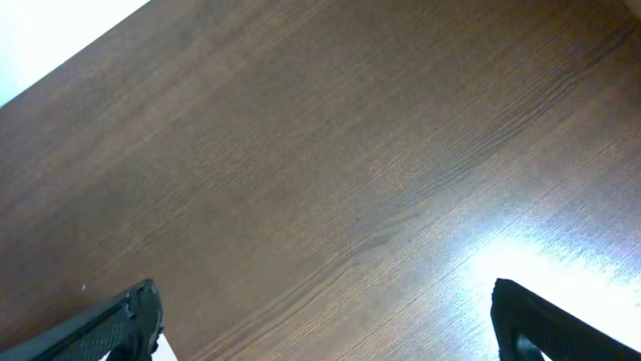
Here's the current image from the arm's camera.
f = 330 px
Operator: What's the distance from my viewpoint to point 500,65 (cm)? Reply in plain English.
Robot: About 40.3 centimeters.
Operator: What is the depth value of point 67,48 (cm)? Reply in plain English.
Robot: Roughly 39.3 centimeters from the viewpoint.
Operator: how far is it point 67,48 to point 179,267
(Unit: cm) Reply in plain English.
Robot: They're about 29.9 centimeters apart.
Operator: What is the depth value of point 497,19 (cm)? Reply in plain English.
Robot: Estimated at 41.0 centimeters.
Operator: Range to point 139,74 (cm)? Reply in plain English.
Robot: 40.5 centimeters.
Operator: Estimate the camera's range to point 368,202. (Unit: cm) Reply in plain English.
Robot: The camera is 38.7 centimeters from point 368,202.
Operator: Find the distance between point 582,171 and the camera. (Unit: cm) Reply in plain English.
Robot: Around 38.8 centimeters.
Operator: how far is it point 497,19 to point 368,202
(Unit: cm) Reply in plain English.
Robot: About 28.6 centimeters apart.
